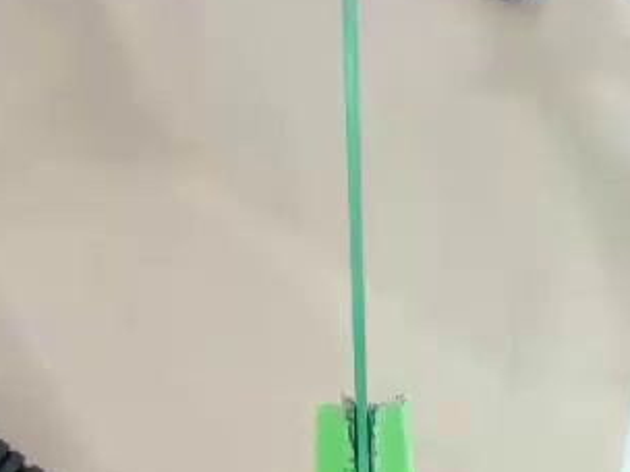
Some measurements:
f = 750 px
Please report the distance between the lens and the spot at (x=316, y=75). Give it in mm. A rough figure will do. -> 475 mm
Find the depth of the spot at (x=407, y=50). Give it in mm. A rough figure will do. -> 538 mm
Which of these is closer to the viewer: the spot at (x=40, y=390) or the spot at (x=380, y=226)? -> the spot at (x=40, y=390)
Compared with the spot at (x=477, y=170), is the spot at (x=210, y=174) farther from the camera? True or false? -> false
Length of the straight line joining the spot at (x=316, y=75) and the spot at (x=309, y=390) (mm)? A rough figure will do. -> 216 mm
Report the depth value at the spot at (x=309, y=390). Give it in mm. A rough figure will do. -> 351 mm
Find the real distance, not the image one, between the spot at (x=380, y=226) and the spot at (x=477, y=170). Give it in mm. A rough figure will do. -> 109 mm
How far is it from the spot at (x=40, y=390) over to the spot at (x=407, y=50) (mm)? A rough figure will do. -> 364 mm
